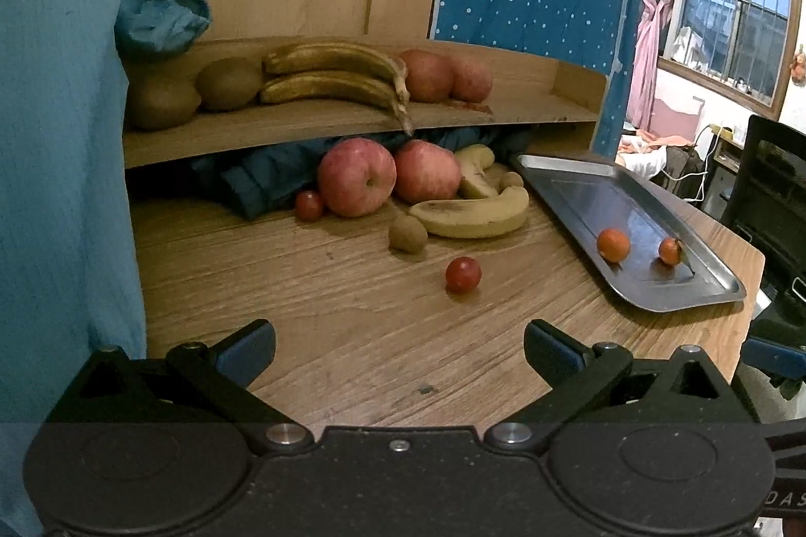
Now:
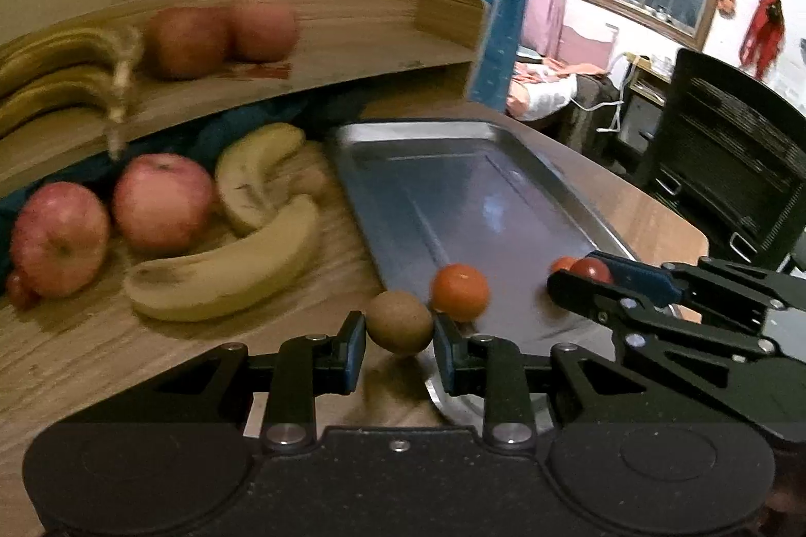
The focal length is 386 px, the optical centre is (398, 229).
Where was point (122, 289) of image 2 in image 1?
[398, 220]
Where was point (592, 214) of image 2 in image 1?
[682, 224]
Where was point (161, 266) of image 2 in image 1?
[444, 202]
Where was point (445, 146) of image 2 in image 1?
[584, 177]
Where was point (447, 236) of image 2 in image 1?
[594, 225]
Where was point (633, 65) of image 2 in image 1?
[717, 136]
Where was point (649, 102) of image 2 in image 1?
[730, 172]
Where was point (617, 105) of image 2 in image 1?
[702, 175]
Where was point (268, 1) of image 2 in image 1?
[475, 59]
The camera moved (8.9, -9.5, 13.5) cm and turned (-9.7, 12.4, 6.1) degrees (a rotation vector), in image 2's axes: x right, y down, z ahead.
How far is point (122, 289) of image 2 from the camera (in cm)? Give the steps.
Same point in image 1: (398, 220)
Lens distortion: too large to triangulate
Depth by eye ~ 18.4 cm
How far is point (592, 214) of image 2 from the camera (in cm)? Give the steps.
Same point in image 1: (682, 224)
Lens distortion: too large to triangulate
Depth by eye ~ 30.0 cm
